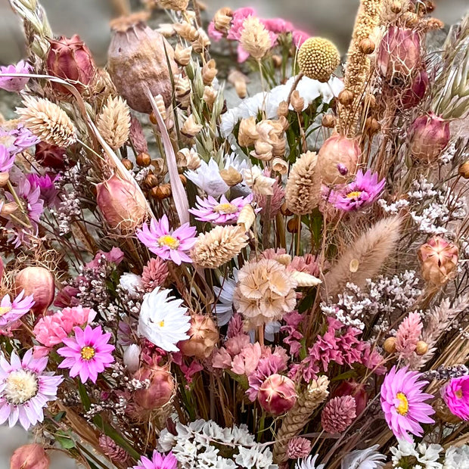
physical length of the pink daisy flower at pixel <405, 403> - 3.4 cm
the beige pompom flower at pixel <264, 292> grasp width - 3.1 cm
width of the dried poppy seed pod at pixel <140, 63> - 3.4 cm
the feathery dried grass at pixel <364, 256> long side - 4.8 cm
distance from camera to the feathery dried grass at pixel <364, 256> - 38.8 cm
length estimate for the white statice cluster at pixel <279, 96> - 7.3 cm
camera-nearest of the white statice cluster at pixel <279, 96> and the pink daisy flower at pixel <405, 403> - The pink daisy flower
